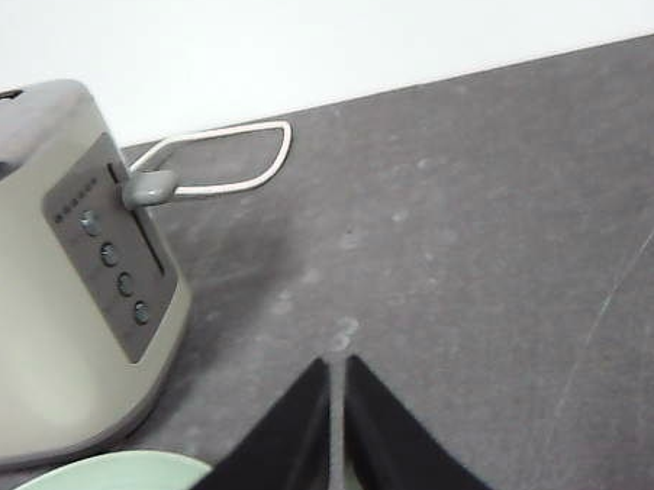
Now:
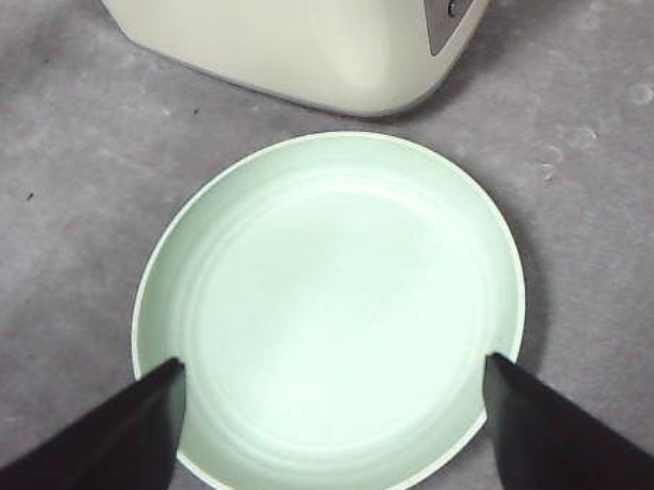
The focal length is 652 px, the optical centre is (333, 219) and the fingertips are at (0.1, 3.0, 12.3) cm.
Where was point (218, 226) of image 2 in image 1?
out of view
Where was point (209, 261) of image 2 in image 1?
out of view
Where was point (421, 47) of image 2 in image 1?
[115, 358]
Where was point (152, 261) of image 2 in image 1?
out of view
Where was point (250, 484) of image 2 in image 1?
out of view
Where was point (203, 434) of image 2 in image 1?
out of view
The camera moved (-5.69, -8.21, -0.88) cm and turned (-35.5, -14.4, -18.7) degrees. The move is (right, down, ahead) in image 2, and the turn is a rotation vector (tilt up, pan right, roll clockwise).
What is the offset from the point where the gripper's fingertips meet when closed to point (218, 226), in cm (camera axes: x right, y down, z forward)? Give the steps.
Same point in image 1: out of view, so can't triangulate
Depth by eye ~ 37.3 cm
Right of the camera = (x - centre x) * depth / focal length = (218 - 333) * 37.3 / 652 = -6.6 cm
Down from the camera = (y - centre y) * depth / focal length = (226 - 219) * 37.3 / 652 = 0.4 cm
Offset = (right, down, depth) - fingertips = (-6.6, 0.4, 37.3) - (0.1, 3.0, 12.3) = (-6.7, -2.6, 25.0) cm
Between the fingers? no
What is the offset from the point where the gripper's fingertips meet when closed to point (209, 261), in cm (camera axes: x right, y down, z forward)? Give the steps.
Same point in image 1: out of view, so can't triangulate
Depth by eye ~ 36.9 cm
Right of the camera = (x - centre x) * depth / focal length = (209 - 333) * 36.9 / 652 = -7.0 cm
Down from the camera = (y - centre y) * depth / focal length = (261 - 219) * 36.9 / 652 = 2.4 cm
Offset = (right, down, depth) - fingertips = (-7.0, 2.4, 36.9) - (0.1, 3.0, 12.3) = (-7.1, -0.6, 24.6) cm
Between the fingers? no
